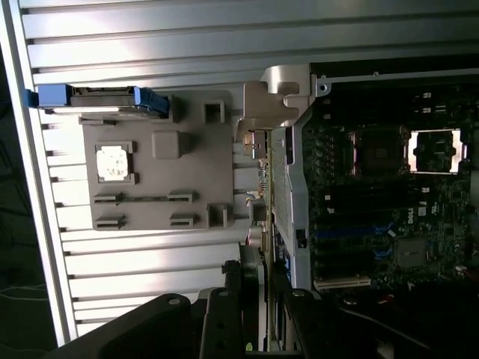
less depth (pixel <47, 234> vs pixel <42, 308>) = Pixel <47, 234>.
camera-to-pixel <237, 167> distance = 45 cm.
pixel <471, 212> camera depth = 45 cm.
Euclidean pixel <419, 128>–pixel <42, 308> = 164 cm.
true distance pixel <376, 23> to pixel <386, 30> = 2 cm.
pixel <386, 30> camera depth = 43 cm.
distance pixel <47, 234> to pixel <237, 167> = 32 cm.
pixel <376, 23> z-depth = 42 cm.
